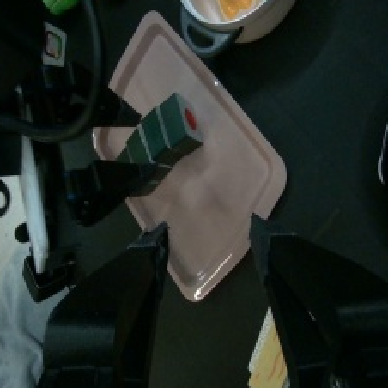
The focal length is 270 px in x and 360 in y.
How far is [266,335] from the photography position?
231 millimetres

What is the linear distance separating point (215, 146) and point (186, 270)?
4.20 inches

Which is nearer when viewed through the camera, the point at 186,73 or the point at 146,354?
the point at 146,354

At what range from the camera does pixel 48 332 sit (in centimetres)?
7.0

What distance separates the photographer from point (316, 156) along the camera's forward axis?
23.6 centimetres

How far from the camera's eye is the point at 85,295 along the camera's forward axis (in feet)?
0.26

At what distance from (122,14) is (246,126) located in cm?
20.0

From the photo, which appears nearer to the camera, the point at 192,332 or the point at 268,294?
the point at 268,294

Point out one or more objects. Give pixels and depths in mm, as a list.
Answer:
- plate [234, 187]: 272 mm
- round white bowl [272, 17]: 224 mm

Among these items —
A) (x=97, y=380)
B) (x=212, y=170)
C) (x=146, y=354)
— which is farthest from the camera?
(x=212, y=170)

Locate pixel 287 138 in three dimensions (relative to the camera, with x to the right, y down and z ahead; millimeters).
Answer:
(85, -38, 247)

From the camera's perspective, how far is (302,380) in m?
0.10

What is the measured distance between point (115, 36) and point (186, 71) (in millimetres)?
114

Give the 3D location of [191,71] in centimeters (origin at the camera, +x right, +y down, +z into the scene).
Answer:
(-0.3, -9.9, 29.3)

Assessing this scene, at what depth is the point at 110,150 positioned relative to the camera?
1.157 ft

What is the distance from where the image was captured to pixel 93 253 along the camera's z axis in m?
0.37

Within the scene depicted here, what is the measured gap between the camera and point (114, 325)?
7.1 cm

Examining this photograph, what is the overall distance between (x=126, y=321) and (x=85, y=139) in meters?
0.34
